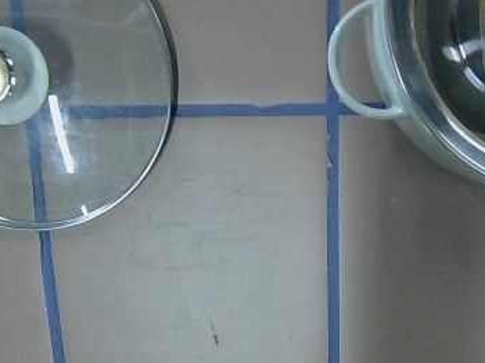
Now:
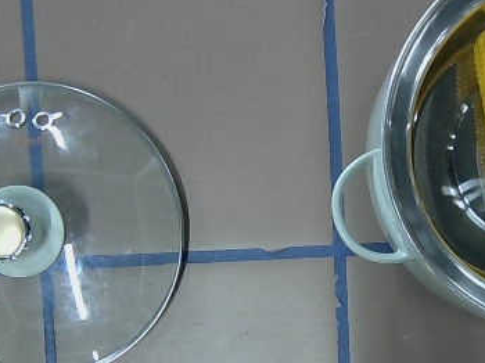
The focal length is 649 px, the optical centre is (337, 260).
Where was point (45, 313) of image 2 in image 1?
[32, 164]
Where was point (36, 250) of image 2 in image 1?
[20, 96]
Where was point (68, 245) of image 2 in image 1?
[53, 95]
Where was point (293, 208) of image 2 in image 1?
[286, 62]
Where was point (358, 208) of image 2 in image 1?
[353, 64]
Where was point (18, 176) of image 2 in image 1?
out of view
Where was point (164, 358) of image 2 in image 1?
[154, 212]
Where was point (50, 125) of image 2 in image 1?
out of view
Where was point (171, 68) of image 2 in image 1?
out of view
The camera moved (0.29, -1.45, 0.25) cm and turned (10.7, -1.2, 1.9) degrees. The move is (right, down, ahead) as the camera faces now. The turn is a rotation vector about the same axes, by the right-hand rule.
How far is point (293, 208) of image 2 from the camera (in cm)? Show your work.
Same point in image 1: (286, 62)
Lens distortion: small
Corrected for the turn = (286, 62) rotated by (-10.7, 1.2, -1.9) degrees = (297, 190)
Disparity in y = 190 − 208 = -18 px
Pixels from centre = 190 − 260 = -70 px
Depth = (focal length × move down − pixels from centre × move ahead) / disparity = (649 × (-1.45) − (-70) × 0.25) / (-18) = (-941.05 − (-17.5)) / (-18) = -923.55 / (-18) = 51.3 cm
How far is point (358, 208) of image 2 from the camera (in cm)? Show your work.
Same point in image 1: (353, 64)
Lens distortion: small
Corrected for the turn = (353, 64) rotated by (-10.7, 1.2, -1.9) degrees = (361, 190)
Disparity in y = 190 − 208 = -18 px
Pixels from centre = 190 − 260 = -70 px
Depth = (focal length × move down − pixels from centre × move ahead) / disparity = (649 × (-1.45) − (-70) × 0.25) / (-18) = (-941.05 − (-17.5)) / (-18) = -923.55 / (-18) = 51.3 cm
